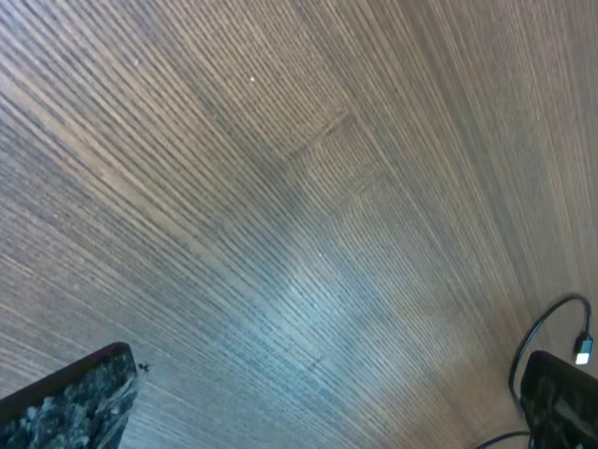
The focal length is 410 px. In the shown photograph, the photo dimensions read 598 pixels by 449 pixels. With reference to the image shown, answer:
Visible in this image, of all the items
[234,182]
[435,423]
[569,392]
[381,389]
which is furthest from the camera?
[435,423]

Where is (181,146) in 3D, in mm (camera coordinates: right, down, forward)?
(-44, -29, 157)

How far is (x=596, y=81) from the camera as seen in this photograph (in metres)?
0.254

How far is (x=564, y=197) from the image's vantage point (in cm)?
28.3

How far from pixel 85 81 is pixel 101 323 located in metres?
0.091

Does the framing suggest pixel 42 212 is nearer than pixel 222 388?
Yes

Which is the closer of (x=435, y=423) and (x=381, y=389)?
(x=381, y=389)

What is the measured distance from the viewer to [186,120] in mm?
154

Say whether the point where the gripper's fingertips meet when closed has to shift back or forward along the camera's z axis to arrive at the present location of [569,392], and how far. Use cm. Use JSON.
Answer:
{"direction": "back", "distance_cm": 2.2}

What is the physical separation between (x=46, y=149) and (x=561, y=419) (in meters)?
0.162

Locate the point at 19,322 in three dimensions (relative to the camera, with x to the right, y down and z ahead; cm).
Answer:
(-10.0, 3.5, 15.4)

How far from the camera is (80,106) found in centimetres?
13.9

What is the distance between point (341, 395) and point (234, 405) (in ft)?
0.230

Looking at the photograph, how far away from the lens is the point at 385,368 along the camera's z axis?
256 millimetres

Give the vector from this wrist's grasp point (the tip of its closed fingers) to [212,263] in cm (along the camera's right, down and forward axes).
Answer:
(-4.5, -1.7, 8.4)

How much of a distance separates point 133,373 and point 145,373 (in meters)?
0.093

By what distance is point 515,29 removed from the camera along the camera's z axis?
0.683ft

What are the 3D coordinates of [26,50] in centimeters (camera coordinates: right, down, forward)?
(-8.2, -5.2, 12.9)

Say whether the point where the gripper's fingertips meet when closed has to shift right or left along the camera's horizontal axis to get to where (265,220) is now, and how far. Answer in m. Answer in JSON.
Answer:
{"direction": "left", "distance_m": 0.022}

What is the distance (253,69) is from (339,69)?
3.9 centimetres

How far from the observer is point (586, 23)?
23.0cm

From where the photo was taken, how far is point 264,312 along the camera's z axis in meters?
0.199

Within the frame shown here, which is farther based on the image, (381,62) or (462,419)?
(462,419)

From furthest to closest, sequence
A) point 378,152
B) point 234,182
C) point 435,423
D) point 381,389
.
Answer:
point 435,423 > point 381,389 > point 378,152 > point 234,182

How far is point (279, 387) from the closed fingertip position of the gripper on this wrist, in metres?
0.138

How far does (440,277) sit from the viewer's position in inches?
9.83

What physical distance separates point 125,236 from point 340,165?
9.6cm
